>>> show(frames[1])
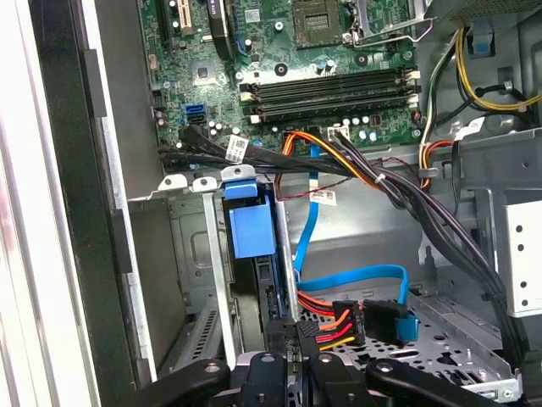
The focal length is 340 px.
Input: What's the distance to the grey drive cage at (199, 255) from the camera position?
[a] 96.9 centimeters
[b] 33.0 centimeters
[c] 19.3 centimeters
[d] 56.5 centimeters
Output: b
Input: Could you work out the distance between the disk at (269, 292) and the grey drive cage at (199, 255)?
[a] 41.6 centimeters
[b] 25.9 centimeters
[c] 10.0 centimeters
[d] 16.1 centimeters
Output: d
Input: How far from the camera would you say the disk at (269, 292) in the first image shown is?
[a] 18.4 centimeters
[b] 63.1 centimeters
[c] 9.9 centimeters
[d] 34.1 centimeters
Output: a
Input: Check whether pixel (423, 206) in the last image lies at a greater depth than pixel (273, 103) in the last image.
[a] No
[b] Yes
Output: a
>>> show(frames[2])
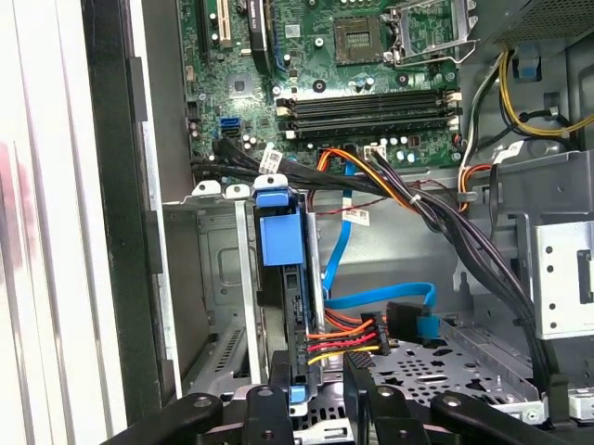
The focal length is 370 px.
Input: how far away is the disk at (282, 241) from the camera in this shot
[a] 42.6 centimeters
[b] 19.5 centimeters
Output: b
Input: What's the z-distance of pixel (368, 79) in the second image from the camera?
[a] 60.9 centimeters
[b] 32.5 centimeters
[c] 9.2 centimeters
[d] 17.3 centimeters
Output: b
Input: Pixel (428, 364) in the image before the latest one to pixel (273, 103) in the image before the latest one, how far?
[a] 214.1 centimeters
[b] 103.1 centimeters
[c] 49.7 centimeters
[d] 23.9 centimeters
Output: d
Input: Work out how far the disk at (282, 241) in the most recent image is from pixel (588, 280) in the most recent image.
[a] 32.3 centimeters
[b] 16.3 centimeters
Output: b
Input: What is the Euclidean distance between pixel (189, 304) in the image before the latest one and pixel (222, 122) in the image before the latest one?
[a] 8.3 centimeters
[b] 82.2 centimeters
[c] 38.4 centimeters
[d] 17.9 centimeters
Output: d
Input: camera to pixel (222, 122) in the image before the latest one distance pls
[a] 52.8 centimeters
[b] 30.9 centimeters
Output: b
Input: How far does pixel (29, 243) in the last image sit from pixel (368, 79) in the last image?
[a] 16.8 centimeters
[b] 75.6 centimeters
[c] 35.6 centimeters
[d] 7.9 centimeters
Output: c
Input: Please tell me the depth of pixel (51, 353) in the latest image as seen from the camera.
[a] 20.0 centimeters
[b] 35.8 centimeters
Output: b
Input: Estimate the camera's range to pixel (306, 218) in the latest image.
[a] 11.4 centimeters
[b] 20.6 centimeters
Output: b
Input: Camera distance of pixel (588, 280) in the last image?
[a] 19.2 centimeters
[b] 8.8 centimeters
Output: a
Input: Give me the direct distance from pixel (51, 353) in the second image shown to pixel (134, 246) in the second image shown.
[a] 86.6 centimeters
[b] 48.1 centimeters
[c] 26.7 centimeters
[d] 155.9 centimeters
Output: c
